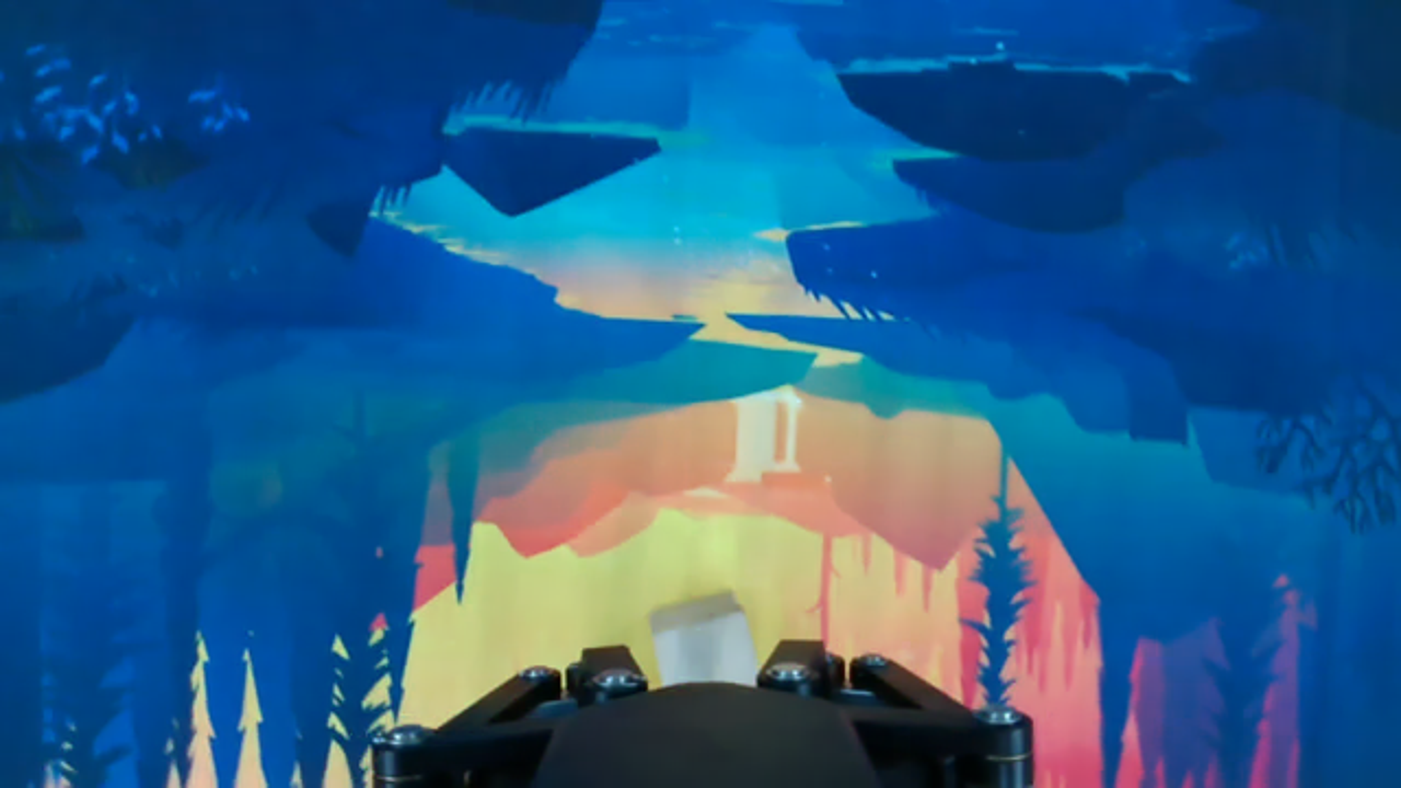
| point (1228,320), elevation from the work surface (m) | 0.000 |
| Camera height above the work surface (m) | 0.316 |
